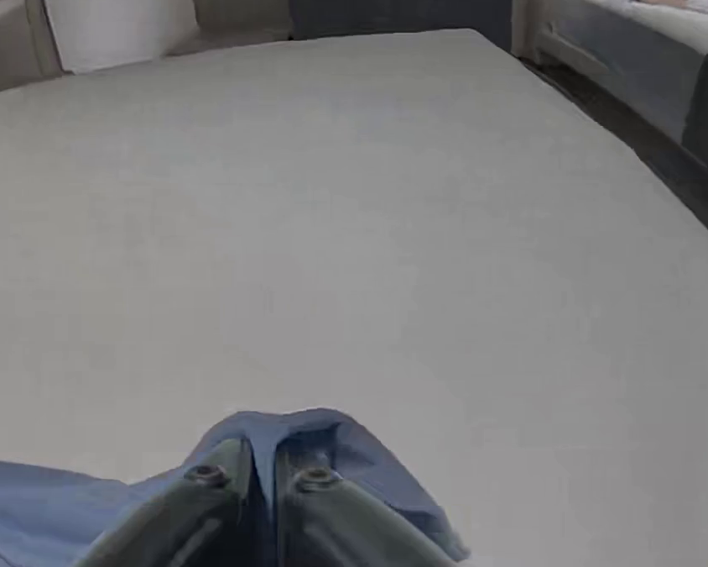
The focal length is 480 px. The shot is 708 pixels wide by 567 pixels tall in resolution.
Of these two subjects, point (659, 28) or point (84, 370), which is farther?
point (659, 28)

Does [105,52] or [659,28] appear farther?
[105,52]

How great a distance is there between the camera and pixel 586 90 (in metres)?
2.180

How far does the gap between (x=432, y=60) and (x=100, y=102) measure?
2.336 feet

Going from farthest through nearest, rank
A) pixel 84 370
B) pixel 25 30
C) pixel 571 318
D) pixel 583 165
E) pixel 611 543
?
pixel 25 30 > pixel 583 165 > pixel 571 318 > pixel 84 370 > pixel 611 543

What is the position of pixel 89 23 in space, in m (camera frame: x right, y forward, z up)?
(-1.510, 2.200, 1.512)

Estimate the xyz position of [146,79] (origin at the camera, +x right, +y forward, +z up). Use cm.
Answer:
(-46.6, 94.7, 46.5)

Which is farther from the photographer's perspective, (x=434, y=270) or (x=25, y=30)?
(x=25, y=30)

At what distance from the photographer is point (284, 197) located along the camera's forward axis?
1.715ft

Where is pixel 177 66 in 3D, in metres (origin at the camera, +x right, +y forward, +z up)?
(-0.411, 1.000, 0.516)

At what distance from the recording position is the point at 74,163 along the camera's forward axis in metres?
0.633

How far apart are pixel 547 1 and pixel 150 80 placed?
2.332m

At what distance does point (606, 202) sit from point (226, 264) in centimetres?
42.5

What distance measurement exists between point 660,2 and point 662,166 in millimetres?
1118

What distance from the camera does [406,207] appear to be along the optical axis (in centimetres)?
50.2

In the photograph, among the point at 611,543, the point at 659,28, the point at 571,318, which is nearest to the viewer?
the point at 611,543

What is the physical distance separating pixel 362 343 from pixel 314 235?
0.480 feet

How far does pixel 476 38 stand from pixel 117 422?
3.798 feet

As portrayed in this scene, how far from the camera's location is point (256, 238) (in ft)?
1.530

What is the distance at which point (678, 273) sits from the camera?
1.348ft

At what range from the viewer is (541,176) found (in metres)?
0.546

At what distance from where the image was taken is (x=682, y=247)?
44.1 centimetres

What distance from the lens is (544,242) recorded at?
45.2cm
